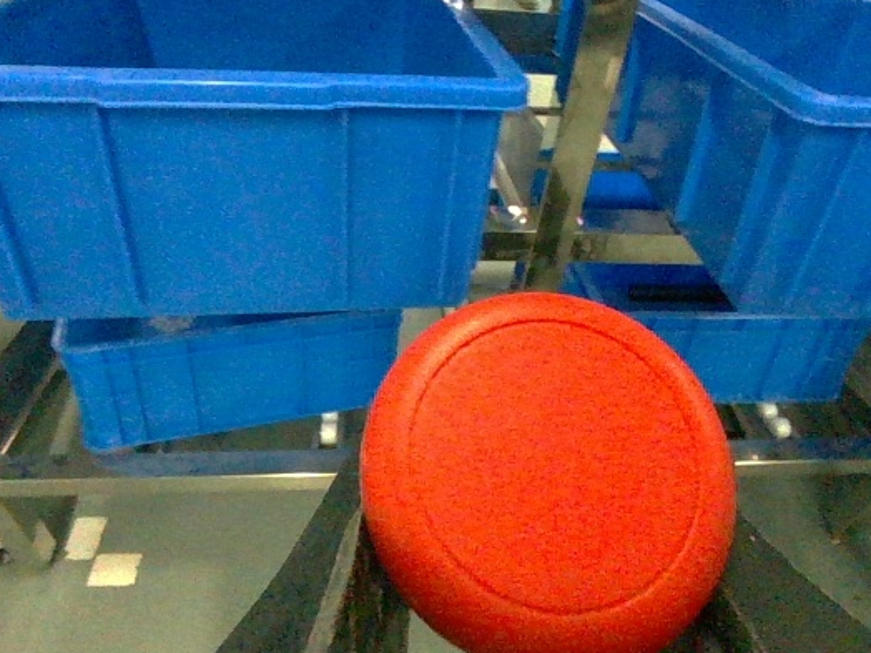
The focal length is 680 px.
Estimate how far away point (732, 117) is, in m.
0.504
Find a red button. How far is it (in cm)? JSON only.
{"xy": [549, 476], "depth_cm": 6.7}
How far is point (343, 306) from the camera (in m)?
0.464
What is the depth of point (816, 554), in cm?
111.0
